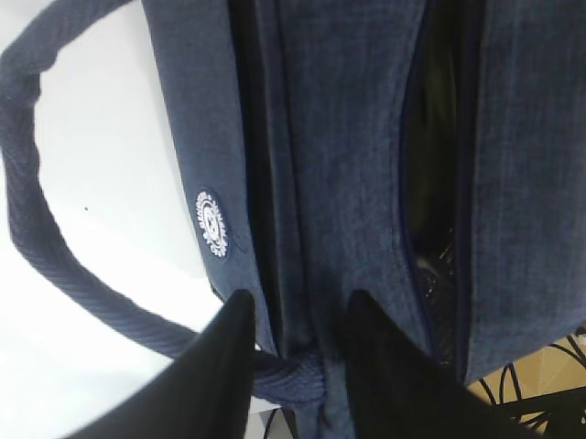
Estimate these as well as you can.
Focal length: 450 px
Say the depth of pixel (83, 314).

About 0.297m

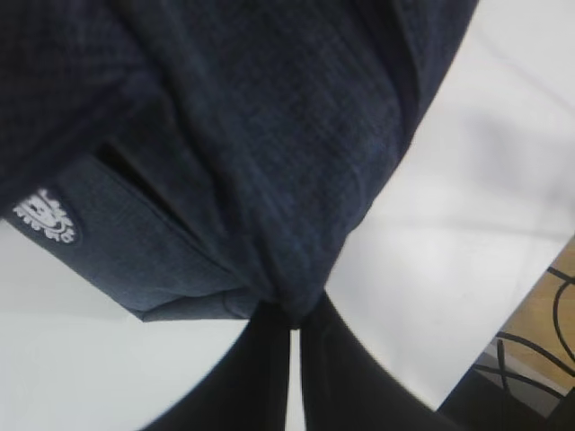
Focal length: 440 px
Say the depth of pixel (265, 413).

About 0.065m

